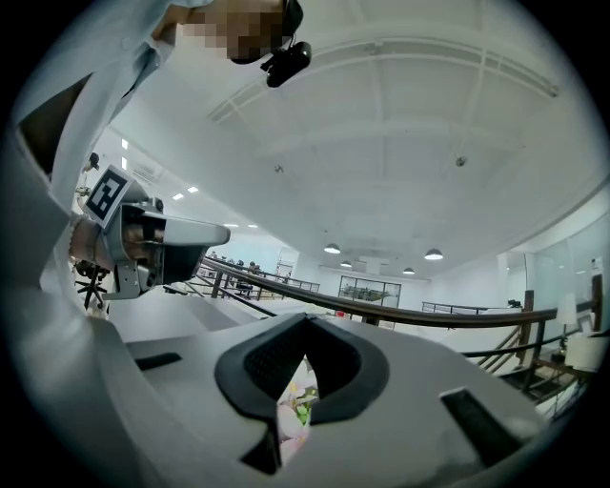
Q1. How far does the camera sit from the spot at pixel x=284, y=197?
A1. 4197 mm

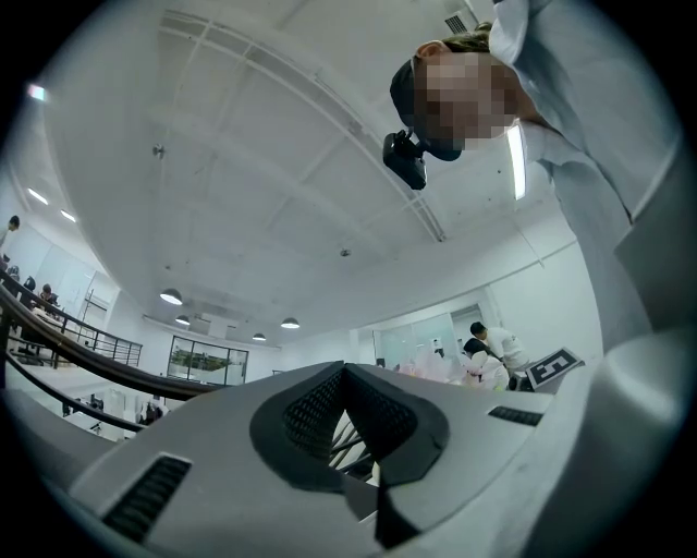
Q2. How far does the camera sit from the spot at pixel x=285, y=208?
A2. 2734 mm

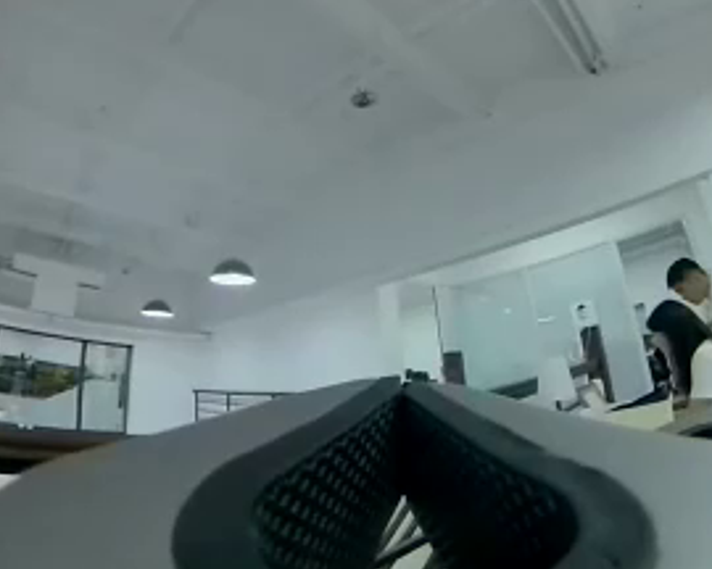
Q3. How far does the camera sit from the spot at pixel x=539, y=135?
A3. 3205 mm

